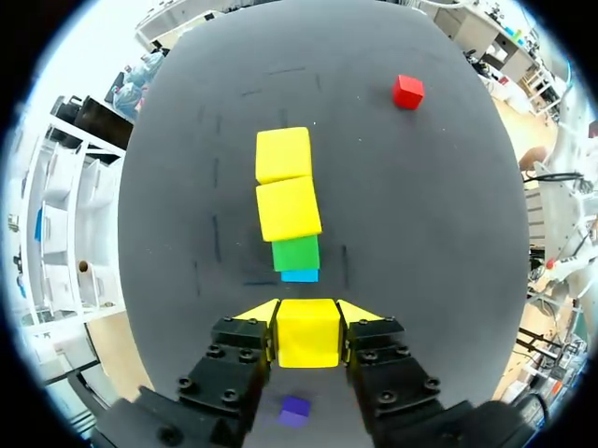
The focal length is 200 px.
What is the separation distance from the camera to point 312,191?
0.331 ft

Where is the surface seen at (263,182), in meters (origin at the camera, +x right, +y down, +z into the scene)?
(-0.024, -0.025, 0.104)

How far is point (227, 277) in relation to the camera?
0.192 metres

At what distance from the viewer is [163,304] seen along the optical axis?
0.195m

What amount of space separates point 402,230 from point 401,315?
9.0 cm

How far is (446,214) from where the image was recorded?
179 millimetres

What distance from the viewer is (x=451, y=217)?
0.585ft

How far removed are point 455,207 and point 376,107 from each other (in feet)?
0.491

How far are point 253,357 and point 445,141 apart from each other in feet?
0.908

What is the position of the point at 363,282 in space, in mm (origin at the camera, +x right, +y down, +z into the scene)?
(55, 53, 182)

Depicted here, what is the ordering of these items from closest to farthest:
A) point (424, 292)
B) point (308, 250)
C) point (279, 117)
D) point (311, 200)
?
point (311, 200) → point (308, 250) → point (424, 292) → point (279, 117)

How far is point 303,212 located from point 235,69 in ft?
0.927

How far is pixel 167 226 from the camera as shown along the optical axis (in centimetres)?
20.1

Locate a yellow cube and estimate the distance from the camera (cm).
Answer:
[307, 334], 8.5 cm

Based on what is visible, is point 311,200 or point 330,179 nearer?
point 311,200

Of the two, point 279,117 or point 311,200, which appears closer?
point 311,200

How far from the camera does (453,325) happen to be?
0.555ft

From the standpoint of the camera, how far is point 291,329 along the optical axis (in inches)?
3.37
